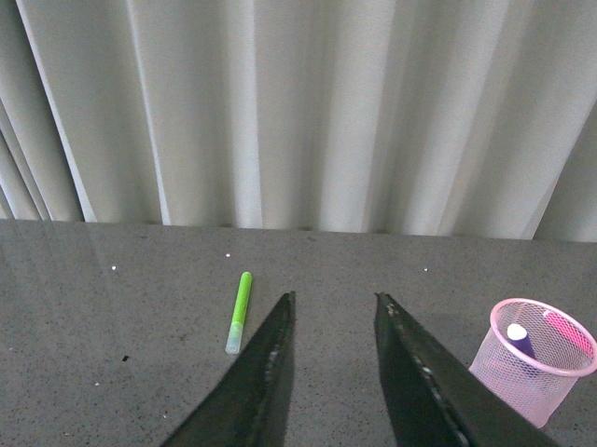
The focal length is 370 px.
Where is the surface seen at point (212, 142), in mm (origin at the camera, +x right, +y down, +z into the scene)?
(-140, -142, 606)

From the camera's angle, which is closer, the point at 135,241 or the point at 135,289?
the point at 135,289

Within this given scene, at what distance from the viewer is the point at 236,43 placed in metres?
0.501

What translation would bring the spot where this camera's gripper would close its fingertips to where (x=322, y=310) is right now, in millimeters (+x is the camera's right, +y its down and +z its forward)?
(23, 86, 386)

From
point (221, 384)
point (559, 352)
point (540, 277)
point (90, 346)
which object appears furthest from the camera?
point (540, 277)

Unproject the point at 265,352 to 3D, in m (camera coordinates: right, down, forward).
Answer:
(-0.007, 0.025, 0.074)

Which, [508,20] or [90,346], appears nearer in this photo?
[90,346]

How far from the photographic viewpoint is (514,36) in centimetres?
51.2

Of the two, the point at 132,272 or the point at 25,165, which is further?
the point at 25,165

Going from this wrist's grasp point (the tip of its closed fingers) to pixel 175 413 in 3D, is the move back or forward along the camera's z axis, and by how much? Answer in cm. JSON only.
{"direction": "forward", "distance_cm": 25.7}

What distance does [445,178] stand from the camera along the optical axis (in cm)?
59.5

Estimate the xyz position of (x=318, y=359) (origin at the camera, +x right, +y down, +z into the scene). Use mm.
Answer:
(23, 149, 421)

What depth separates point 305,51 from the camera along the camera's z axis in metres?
0.510

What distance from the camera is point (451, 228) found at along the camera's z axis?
2.204ft

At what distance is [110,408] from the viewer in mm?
359

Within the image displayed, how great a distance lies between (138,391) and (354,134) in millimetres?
432

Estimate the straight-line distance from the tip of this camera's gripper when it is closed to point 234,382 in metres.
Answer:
0.041

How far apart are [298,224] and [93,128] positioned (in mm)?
362

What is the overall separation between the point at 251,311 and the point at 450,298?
0.277 m

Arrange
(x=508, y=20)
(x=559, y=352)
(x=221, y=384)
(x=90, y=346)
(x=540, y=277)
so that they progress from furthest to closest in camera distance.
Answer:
(x=540, y=277) → (x=508, y=20) → (x=90, y=346) → (x=559, y=352) → (x=221, y=384)

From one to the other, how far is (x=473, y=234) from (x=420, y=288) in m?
0.241

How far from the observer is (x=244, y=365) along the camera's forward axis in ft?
0.231

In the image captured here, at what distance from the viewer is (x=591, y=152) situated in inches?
23.58

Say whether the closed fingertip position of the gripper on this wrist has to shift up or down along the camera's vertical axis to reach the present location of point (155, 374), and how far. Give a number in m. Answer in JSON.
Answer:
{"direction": "down", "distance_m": 0.134}

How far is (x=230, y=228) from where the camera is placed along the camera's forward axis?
64.9 centimetres

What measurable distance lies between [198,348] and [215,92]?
370 mm

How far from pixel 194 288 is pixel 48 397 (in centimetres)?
20.0
